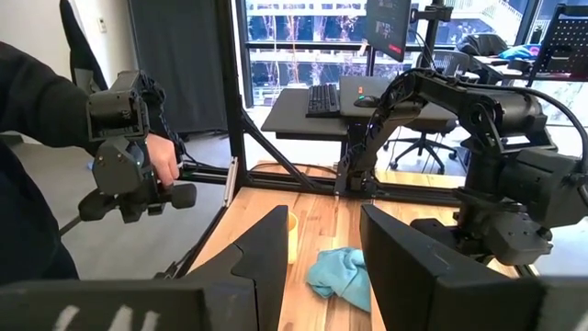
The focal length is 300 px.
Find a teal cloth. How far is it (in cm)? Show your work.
Position in the image: (337, 274)
Opposite edges: (338, 294), (352, 248)
Span in the image = sqrt((352 - 338)**2 + (294 - 248)**2) = 48 px
Actual span ~ 10.6 cm
Depth = focal length * actual span / span in the image = 300 * 10.6 / 48 = 66.2 cm
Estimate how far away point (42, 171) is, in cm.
276.1
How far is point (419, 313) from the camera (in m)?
0.064
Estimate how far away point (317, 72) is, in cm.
377.0
